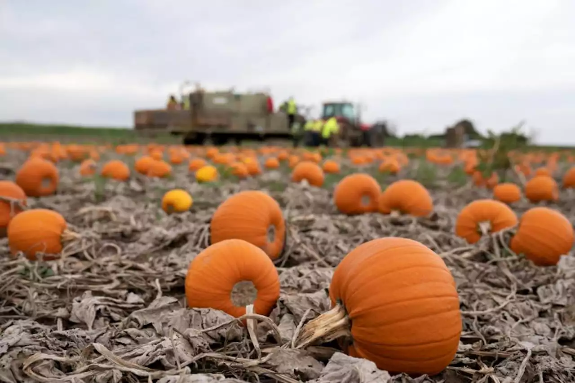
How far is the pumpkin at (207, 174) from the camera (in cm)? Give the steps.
Endpoints: (194, 173), (218, 173)
True span ≈ 37.1 cm
Apparent span = 218 - 194 = 24 px
Focal length ≈ 510 px
Distance from the camera = focal length × true span / apparent span = 510 × 37.1 / 24 = 788.4 cm
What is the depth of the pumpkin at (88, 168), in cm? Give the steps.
Endpoints: (87, 159), (87, 175)
True span ≈ 29.4 cm
Apparent span = 175 - 159 = 16 px
Distance from the camera = focal length × true span / apparent span = 510 × 29.4 / 16 = 937.1 cm
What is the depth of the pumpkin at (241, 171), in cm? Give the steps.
Endpoints: (230, 170), (248, 170)
True span ≈ 30.8 cm
Apparent span = 248 - 230 = 18 px
Distance from the camera = focal length × true span / apparent span = 510 × 30.8 / 18 = 872.7 cm
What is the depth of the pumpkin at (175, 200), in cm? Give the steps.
Endpoints: (161, 201), (192, 201)
True span ≈ 36.6 cm
Apparent span = 192 - 161 = 31 px
Distance from the camera = focal length × true span / apparent span = 510 × 36.6 / 31 = 602.1 cm
